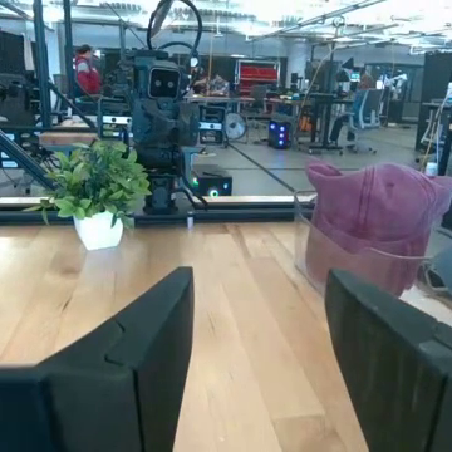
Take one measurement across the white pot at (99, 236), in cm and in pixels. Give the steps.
Real size ≈ 6.3 cm
Opposite edges: (78, 234), (122, 227)
Size in the image = √((122 − 78)² + (234 − 227)²) = 45 px
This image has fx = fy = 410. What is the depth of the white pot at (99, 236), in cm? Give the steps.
Depth = focal length × real size ÷ size in the image = 410 × 6.3 ÷ 45 = 57.4 cm
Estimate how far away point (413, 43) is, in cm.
491.1
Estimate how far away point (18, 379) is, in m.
0.036
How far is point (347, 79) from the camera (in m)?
5.068
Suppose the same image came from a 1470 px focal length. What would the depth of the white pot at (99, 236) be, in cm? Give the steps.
Depth = focal length × real size ÷ size in the image = 1470 × 6.3 ÷ 45 = 205.8 cm
